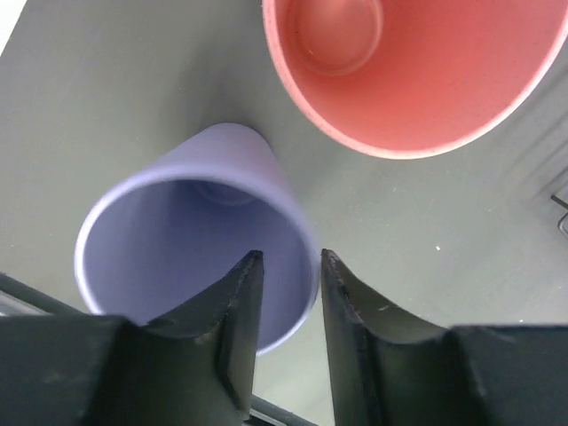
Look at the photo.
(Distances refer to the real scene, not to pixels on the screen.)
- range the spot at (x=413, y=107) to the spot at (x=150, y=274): 13.2 centimetres
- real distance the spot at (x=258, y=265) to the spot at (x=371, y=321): 6.2 centimetres
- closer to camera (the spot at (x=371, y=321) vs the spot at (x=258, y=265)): the spot at (x=371, y=321)
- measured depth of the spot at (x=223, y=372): 6.6 centimetres
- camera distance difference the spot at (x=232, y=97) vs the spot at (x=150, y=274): 6.8 centimetres
